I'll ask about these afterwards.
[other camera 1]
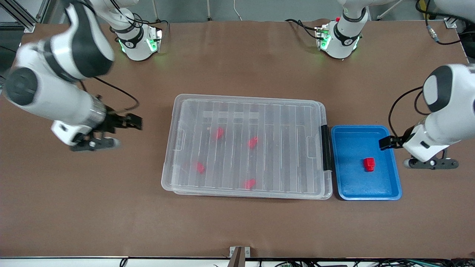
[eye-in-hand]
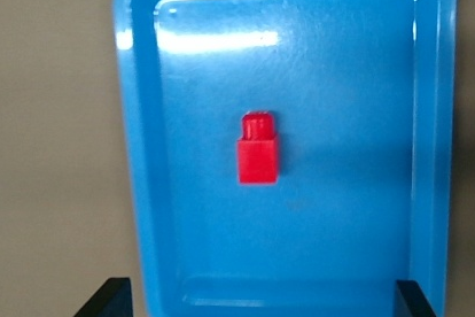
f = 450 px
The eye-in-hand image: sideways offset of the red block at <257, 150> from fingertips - left 16 millimeters
